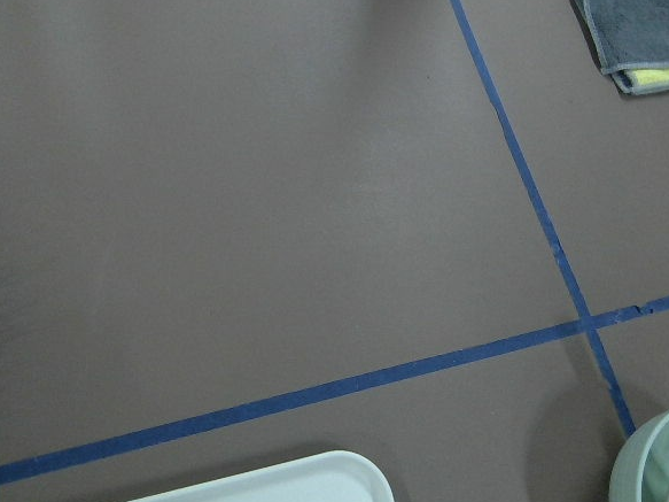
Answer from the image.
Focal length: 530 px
The surface at 85,145 closer than 0.7 m to the lens? Write 1 for yes and 0 for no.
1
Depth of the surface at 504,478 from the viewer? Tell me briefly.
It's 0.345 m away.
Depth reading at the surface at 613,304? Tell me briefly.
It's 0.407 m away.
Find the difference in distance from the camera, the surface at 619,219 versus the surface at 187,261. Tell me briefly.
0.089 m more distance.
distance from the surface at 635,264 to the surface at 598,323? Tell me briefly.
Looks like 0.065 m.
What is the distance between the surface at 187,261 and the surface at 85,145, measured point to point? Tell me briefly.
0.107 m or so.
